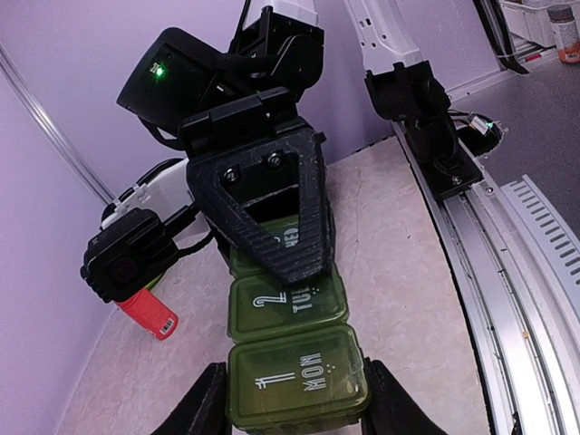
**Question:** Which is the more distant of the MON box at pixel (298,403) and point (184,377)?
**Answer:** My answer is point (184,377).

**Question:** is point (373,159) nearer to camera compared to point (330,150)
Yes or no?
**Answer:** Yes

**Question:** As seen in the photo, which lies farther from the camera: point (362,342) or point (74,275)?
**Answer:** I think point (74,275).

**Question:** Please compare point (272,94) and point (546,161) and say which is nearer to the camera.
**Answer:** I'd say point (272,94).

